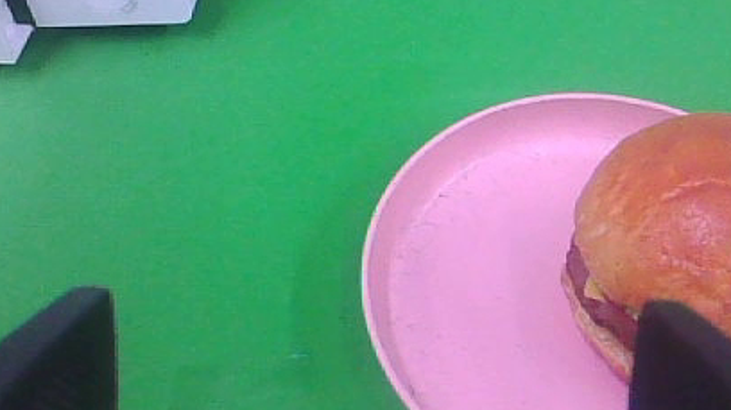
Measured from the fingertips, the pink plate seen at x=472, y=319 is 27 cm away.
